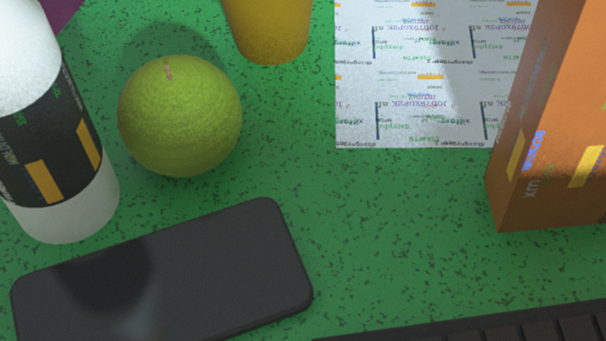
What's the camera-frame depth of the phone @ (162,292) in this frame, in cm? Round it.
Depth: 40 cm.
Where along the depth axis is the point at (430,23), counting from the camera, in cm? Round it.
51 cm from the camera.
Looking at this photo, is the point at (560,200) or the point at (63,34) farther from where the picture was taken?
The point at (63,34) is the farther one.
